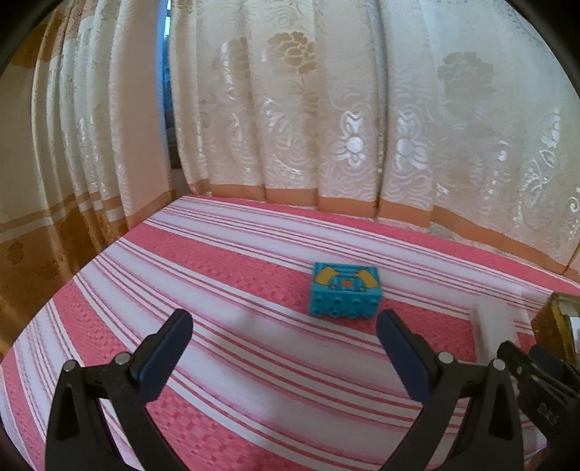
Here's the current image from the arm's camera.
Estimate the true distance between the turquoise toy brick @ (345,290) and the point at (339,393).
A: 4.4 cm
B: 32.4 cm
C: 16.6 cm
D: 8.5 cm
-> D
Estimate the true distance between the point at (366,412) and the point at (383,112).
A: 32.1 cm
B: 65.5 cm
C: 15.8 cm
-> A
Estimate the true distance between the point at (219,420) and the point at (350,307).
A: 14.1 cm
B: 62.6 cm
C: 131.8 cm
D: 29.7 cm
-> A
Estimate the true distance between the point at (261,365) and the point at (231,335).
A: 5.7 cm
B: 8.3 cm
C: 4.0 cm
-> C
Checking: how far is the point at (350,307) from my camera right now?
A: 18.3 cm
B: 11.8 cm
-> A
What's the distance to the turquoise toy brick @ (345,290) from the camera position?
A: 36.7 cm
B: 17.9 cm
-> B
